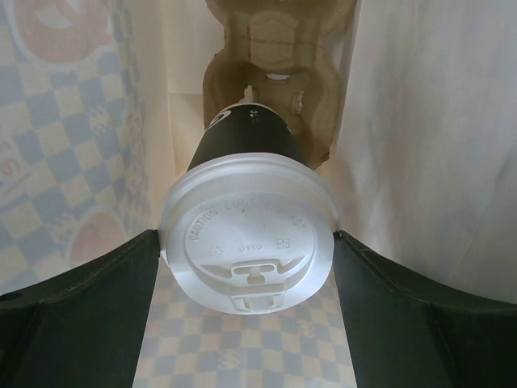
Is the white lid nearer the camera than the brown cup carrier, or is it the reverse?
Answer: the white lid
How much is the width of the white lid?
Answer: 7.6 centimeters
